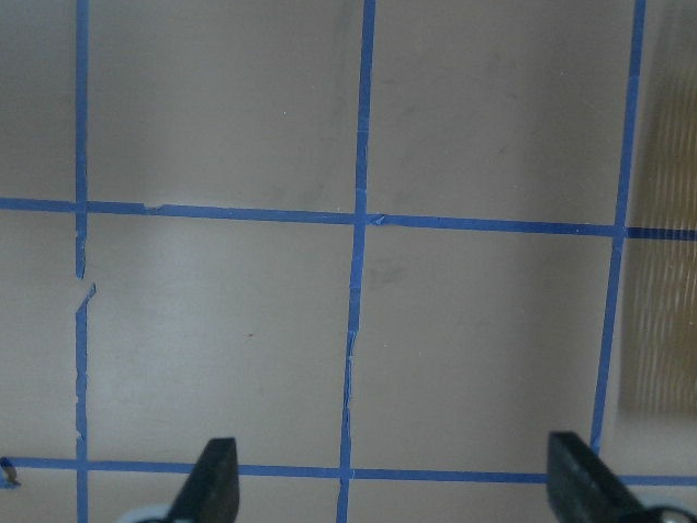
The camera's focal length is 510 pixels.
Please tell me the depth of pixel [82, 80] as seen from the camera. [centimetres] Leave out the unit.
43
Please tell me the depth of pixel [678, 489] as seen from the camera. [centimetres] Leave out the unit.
49
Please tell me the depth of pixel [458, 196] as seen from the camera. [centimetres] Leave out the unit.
46
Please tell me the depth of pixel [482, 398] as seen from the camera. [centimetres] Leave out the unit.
48
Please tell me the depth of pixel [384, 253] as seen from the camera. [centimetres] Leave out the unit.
46
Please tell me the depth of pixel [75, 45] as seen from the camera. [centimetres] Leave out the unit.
43
